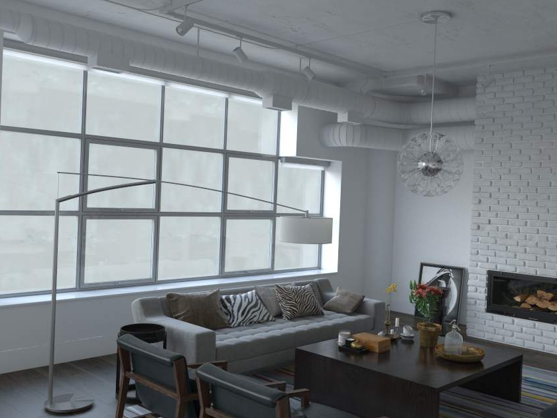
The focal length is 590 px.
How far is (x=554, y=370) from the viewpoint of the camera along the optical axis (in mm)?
5794

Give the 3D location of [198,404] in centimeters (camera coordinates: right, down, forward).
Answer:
(-48, 118, 359)

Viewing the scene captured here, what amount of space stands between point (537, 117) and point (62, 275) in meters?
17.0

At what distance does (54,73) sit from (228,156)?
1540 cm

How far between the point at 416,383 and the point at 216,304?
7.04ft

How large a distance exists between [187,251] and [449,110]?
61.7 ft

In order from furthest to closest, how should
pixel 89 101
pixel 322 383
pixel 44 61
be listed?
pixel 89 101 > pixel 44 61 > pixel 322 383

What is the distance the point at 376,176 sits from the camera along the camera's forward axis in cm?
863

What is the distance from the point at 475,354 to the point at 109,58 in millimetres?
3865

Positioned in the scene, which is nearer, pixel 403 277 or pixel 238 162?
pixel 403 277

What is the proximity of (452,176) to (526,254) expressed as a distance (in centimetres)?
225

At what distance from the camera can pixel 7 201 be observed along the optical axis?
1787 cm

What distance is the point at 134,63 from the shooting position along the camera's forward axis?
523cm

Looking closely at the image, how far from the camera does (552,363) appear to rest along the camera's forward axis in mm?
6035

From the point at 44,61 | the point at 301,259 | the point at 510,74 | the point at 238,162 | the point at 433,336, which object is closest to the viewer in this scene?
the point at 433,336

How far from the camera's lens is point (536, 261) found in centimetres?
660

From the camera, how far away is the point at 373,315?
6232mm

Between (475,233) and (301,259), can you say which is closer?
(475,233)

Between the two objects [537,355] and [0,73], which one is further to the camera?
[537,355]

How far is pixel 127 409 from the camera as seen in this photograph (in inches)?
173

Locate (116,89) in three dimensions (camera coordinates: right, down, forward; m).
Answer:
(-6.14, -4.51, 22.48)

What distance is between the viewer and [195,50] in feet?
21.2

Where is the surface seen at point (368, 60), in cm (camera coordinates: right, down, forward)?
(103, -170, 667)
